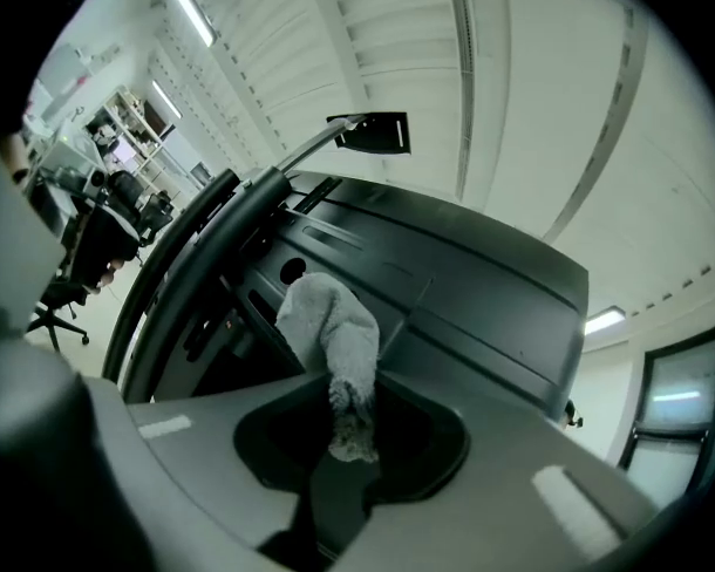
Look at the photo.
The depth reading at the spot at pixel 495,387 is 6 inches.
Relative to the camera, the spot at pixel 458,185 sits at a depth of 44 inches.
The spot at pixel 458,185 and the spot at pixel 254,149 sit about 144 inches from each other.
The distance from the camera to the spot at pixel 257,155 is 109 inches.
